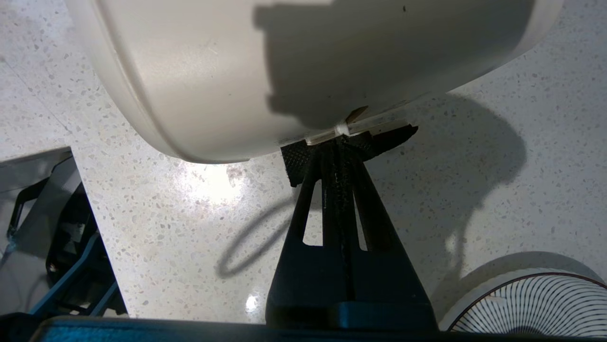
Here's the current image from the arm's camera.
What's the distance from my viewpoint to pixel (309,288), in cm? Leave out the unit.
7.1
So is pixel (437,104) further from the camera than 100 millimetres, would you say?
Yes.
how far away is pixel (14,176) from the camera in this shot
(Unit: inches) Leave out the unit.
32.9
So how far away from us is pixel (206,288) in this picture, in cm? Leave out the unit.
24.6
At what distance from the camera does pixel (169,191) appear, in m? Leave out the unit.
0.234
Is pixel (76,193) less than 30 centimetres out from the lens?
No.
